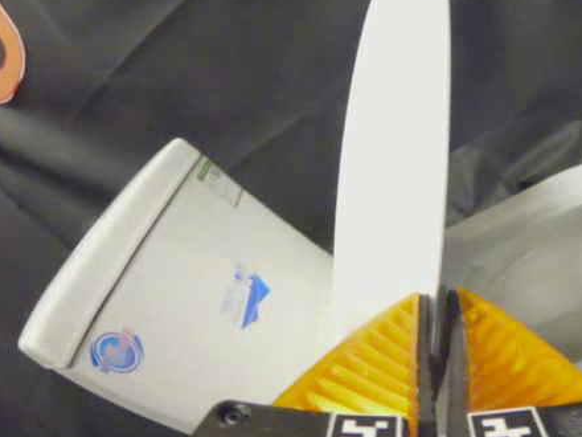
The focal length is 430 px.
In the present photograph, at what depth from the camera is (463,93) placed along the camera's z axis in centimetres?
94.2

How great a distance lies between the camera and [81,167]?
3.857 feet

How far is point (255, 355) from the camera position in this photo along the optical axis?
0.447m

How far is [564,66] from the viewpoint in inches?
32.20

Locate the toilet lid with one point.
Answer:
(394, 147)

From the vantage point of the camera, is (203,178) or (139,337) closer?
(139,337)

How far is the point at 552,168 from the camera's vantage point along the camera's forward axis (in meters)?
1.002

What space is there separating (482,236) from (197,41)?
0.792m

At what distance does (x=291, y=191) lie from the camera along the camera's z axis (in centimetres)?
120.0

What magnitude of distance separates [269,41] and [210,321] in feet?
2.388

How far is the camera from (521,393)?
0.084 m

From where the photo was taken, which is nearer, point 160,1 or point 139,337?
point 139,337

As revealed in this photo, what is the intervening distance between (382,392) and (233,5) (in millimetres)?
943

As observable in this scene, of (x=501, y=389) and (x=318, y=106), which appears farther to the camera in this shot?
(x=318, y=106)

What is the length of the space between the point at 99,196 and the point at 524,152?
127.1 cm

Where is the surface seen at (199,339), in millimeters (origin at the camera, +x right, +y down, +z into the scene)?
(-101, 142, 411)

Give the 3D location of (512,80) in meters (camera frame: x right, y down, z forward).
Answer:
(0.534, -0.382, 0.886)

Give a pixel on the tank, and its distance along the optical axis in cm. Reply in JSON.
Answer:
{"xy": [169, 280], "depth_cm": 42.7}

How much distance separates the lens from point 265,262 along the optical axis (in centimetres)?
54.3
